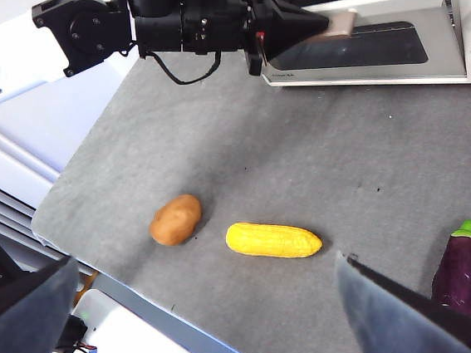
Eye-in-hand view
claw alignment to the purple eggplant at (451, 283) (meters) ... right by 0.22; down by 0.13
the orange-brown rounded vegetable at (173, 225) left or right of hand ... left
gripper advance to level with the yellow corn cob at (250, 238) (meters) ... 0.32
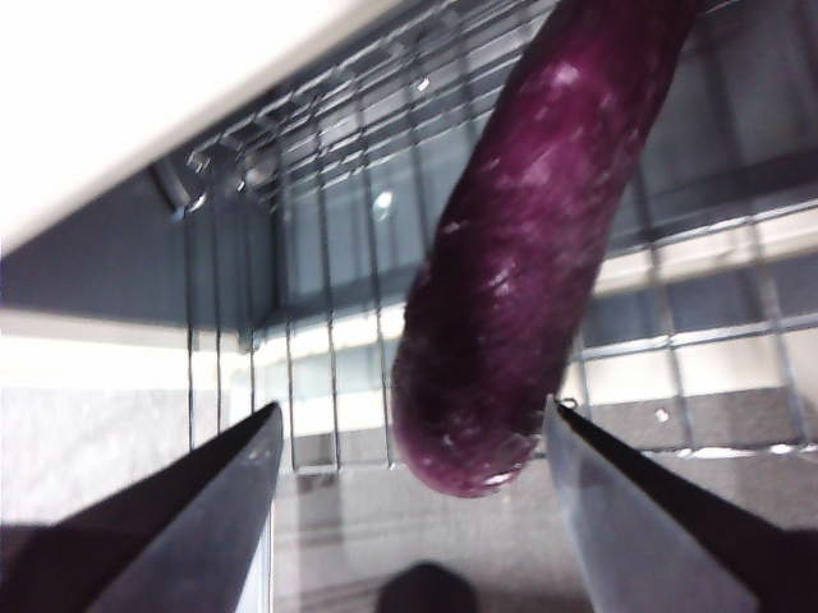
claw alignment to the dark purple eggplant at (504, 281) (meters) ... right by 0.02; up by 0.03
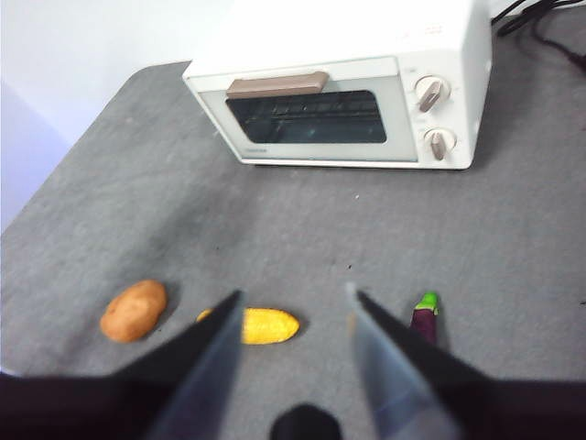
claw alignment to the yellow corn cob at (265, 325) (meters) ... left by 0.04; down by 0.21
